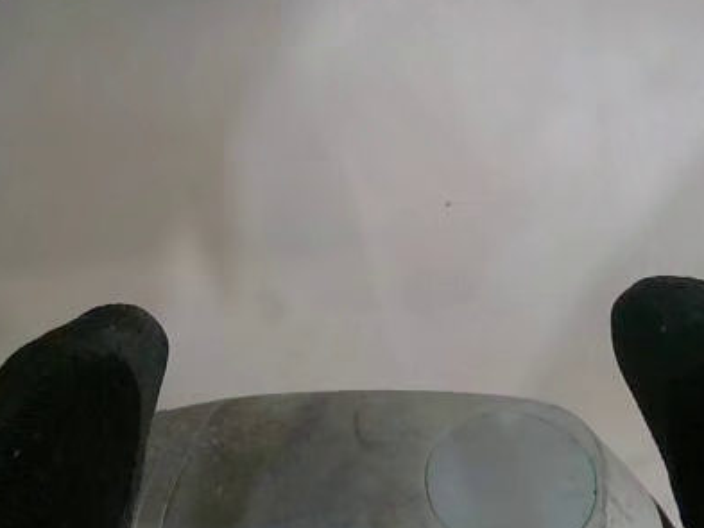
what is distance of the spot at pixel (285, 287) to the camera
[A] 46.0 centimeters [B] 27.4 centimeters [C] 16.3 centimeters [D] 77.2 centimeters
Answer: [A]
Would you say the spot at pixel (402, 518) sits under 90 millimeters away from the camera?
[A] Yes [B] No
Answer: [B]
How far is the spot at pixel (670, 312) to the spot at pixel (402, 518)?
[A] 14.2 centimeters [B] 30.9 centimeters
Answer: [A]
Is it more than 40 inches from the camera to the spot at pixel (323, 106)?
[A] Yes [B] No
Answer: [B]
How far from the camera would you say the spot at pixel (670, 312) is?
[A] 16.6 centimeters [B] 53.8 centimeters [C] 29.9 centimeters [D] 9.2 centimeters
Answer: [D]
